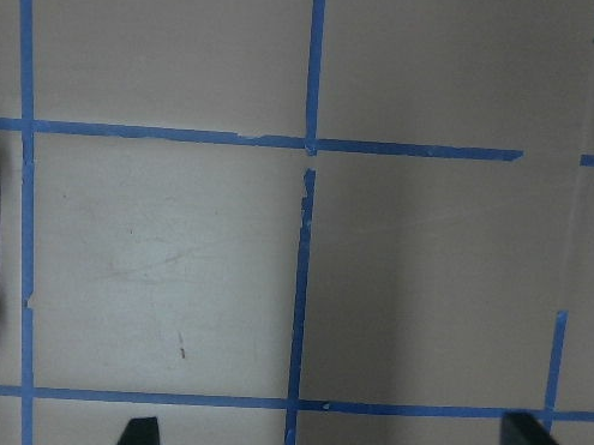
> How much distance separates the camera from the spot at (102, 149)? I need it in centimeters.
47.2 cm.
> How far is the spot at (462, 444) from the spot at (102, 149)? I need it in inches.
16.8 in.
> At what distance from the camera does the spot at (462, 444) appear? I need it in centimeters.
52.8 cm.
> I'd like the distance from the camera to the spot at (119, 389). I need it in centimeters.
50.3 cm.
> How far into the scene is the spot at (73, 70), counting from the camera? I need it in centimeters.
46.2 cm.
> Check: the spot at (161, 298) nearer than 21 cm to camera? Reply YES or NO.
NO.
